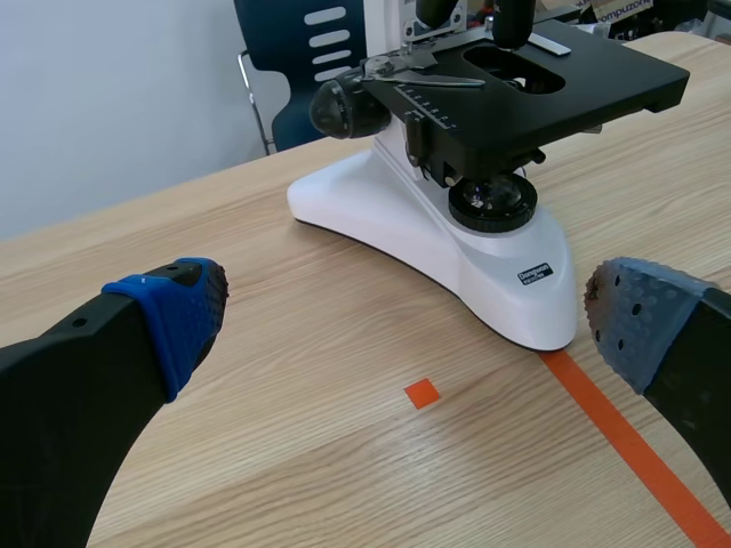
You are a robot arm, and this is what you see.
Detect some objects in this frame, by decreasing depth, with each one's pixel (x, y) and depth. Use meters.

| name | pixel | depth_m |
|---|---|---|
| dark blue chair | [308, 42] | 1.209 |
| orange tape | [422, 394] | 0.323 |
| orange tape | [675, 498] | 0.259 |
| white and black microscope | [456, 117] | 0.232 |

